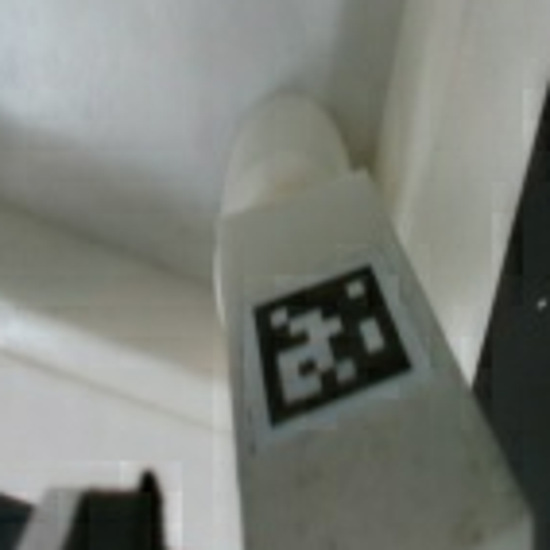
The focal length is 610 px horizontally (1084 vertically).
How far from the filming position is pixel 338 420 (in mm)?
79

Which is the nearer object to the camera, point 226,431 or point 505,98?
point 505,98

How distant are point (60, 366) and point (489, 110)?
9.6 cm

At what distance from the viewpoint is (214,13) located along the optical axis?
143 millimetres

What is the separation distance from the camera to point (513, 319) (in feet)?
0.545

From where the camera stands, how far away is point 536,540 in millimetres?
185

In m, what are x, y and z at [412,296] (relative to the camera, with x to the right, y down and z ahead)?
(0.021, 0.002, 0.091)

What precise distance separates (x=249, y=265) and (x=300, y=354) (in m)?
0.019

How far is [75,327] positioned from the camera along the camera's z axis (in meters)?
0.137

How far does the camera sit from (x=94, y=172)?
153mm

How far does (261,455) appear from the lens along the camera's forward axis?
7.8 cm

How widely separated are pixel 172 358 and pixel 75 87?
0.143 feet

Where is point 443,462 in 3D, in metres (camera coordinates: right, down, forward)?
(0.020, 0.012, 0.070)

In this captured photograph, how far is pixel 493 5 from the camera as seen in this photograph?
0.381 ft

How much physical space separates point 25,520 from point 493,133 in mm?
141

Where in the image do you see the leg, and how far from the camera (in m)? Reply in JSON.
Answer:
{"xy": [338, 362], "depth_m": 0.085}

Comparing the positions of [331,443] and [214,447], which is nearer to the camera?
[331,443]
